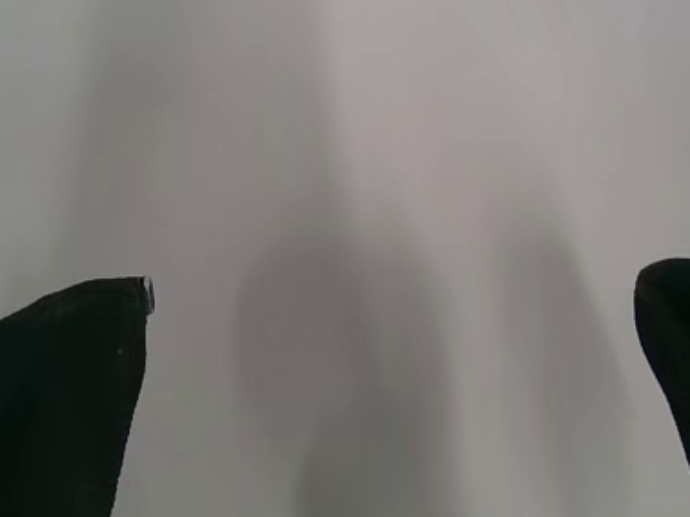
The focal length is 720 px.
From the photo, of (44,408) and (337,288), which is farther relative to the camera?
(337,288)

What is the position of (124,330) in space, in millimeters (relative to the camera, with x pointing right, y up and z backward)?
(-28, -9, -92)

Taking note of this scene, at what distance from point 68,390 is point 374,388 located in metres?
0.065

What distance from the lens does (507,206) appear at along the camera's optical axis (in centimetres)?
14.5

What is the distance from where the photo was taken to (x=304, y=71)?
5.98 inches

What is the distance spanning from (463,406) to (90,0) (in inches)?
4.54

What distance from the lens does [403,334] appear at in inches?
5.27

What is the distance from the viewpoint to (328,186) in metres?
0.147

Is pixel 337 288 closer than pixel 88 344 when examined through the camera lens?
No

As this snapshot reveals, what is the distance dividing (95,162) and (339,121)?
4.9 centimetres

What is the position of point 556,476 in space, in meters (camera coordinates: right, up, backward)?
(0.037, -0.038, -0.123)

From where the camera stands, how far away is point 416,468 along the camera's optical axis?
0.124 metres

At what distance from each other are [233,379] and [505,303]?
0.171 feet

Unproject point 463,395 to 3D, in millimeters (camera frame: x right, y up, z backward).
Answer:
(21, -25, -129)

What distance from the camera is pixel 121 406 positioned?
0.092m

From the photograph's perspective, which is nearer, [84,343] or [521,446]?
[84,343]

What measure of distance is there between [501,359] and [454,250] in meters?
0.023

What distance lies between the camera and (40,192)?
0.136m

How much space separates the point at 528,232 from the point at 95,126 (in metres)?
0.089

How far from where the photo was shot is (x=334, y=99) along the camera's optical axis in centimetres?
15.0

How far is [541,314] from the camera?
135 millimetres
